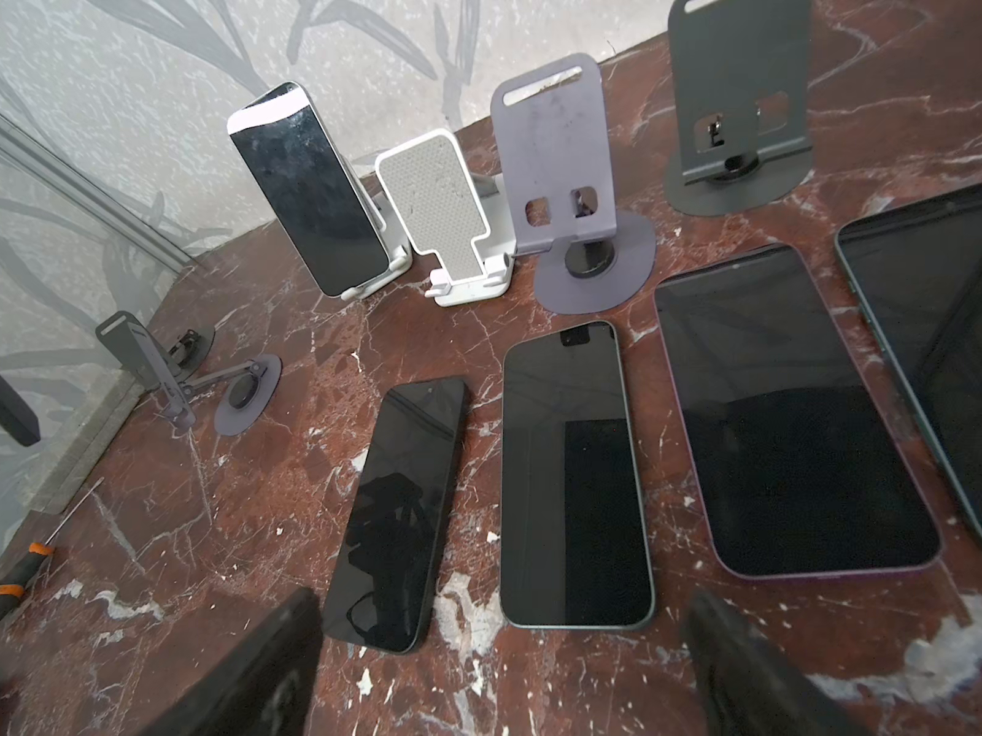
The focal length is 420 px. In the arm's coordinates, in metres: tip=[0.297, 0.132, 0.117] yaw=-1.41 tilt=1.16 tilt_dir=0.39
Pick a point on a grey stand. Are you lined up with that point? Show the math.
Grey stand: pixel (739, 44)
Where the gripper would land, going straight down: (614, 646)
Gap right in the picture ≈ 0.122 m
Gap up in the picture ≈ 0.220 m
Picture right, in the arm's axes = (cos(yaw), sin(yaw)) = (cos(-1.41), sin(-1.41)) = (0.160, -0.987)
Picture up, in the arm's axes = (-sin(yaw), cos(yaw)) = (0.987, 0.160)
Move = gap right × picture right + gap up × picture up = 0.122 × (0.160, -0.987) + 0.220 × (0.987, 0.160) = (0.237, -0.085) m
New position = tip + move = (0.297, 0.132) + (0.237, -0.085) = (0.534, 0.047) m
Distance to move = √(0.237² + (-0.085)²) = 0.252 m
Lined up (within 0.02 m)? 0.252 ≥ 0.02, so no
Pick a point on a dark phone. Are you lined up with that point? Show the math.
Dark phone: pixel (277, 131)
Where the gripper would land, going straight down: (614, 646)
Gap right in the picture ≈ -0.170 m
Gap up in the picture ≈ 0.318 m
Picture right, in the arm's axes = (cos(yaw), sin(yaw)) = (cos(-1.41), sin(-1.41)) = (0.160, -0.987)
Picture up, in the arm's axes = (-sin(yaw), cos(yaw)) = (0.987, 0.160)
Move = gap right × picture right + gap up × picture up = -0.170 × (0.160, -0.987) + 0.318 × (0.987, 0.160) = (0.287, 0.219) m
New position = tip + move = (0.297, 0.132) + (0.287, 0.219) = (0.584, 0.351) m
Distance to move = √(0.287² + 0.219²) = 0.361 m
Lined up (within 0.02 m)? 0.361 ≥ 0.02, so no
